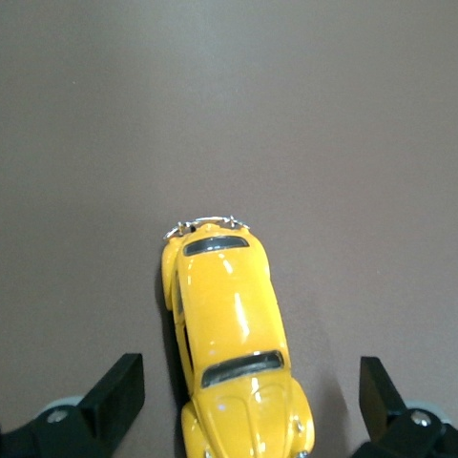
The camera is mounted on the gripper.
| the yellow beetle car at (248, 409) separation from fingertips | 3.5 centimeters |
